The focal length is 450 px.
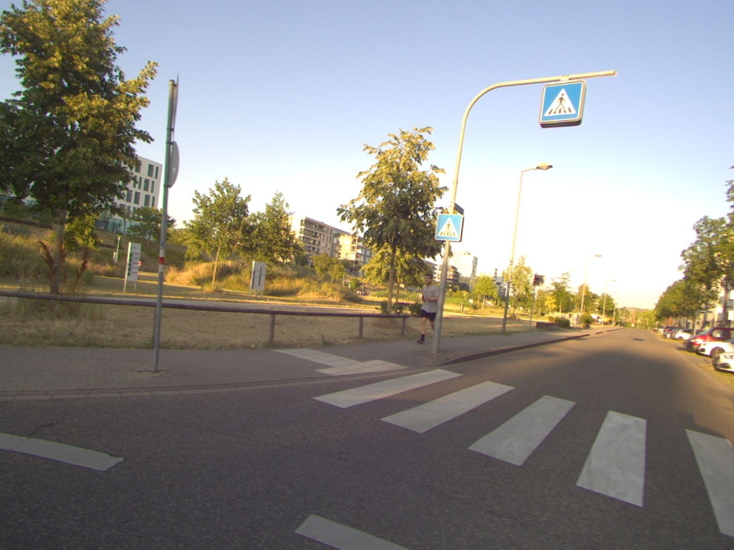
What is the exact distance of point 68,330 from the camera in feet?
26.3

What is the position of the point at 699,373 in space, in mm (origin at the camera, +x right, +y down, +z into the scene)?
(12418, 3544, 17084)

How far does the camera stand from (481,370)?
32.0 feet

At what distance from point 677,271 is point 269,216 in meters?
31.4

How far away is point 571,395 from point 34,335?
9335mm

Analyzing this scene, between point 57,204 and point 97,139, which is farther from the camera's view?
point 97,139

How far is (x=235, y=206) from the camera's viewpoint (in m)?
27.0

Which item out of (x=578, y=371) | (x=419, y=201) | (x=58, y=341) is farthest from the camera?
(x=419, y=201)

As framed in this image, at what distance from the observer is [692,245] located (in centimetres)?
3254

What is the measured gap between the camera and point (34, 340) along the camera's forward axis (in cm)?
690

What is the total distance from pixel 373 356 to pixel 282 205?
94.9 ft

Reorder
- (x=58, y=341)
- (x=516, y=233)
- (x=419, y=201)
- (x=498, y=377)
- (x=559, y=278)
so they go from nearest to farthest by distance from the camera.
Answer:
(x=58, y=341) < (x=498, y=377) < (x=419, y=201) < (x=516, y=233) < (x=559, y=278)

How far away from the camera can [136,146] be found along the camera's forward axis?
10.2 meters

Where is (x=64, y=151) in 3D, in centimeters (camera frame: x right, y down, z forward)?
(-606, -238, 901)

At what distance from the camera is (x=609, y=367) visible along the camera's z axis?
14.4m

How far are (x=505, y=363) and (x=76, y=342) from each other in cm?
950

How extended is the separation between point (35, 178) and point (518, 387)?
32.6ft

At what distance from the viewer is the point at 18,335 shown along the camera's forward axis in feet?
23.6

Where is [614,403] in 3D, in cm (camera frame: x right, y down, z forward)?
(451, 225, 829)

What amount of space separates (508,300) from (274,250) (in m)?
20.2

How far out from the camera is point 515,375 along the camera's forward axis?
386 inches

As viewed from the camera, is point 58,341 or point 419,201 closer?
point 58,341

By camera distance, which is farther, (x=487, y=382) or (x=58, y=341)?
(x=487, y=382)
